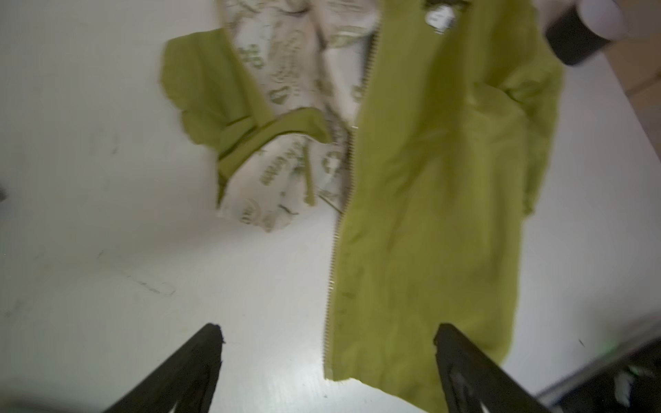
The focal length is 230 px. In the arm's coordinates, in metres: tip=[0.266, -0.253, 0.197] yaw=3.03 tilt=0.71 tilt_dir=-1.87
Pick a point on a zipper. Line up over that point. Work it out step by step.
Zipper: pixel (354, 129)
Spot straight below the gripper: (302, 290)
Error right in the picture ≈ 0.051 m
Error up in the picture ≈ 0.166 m
Picture right, in the arm's axes = (cos(yaw), sin(yaw)) = (cos(3.03), sin(3.03)) = (-0.994, 0.111)
Picture up, in the arm's axes = (-sin(yaw), cos(yaw)) = (-0.111, -0.994)
Move = error right × picture right + error up × picture up = 0.051 × (-0.994, 0.111) + 0.166 × (-0.111, -0.994) = (-0.069, -0.159) m
New position = tip + move = (0.266, -0.253) + (-0.069, -0.159) = (0.197, -0.412) m
Length of the move = √((-0.069)² + (-0.159)²) = 0.173 m
Lined up before the move (within 0.02 m)? 0.173 ≥ 0.02, so no
